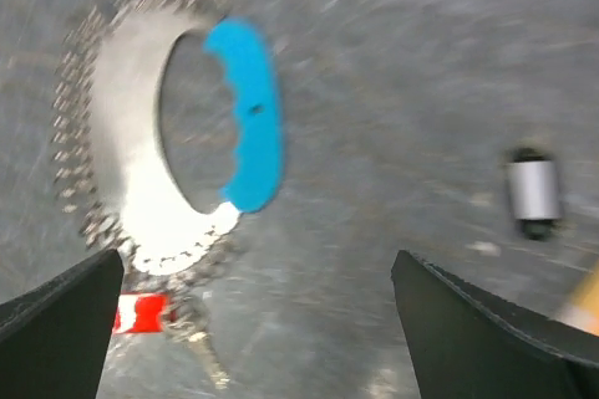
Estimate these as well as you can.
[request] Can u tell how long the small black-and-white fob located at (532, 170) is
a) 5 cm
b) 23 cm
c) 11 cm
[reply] a
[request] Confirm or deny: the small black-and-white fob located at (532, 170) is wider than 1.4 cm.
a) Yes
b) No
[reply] a
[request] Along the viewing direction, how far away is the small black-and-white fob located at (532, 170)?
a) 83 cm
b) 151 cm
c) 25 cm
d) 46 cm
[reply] c
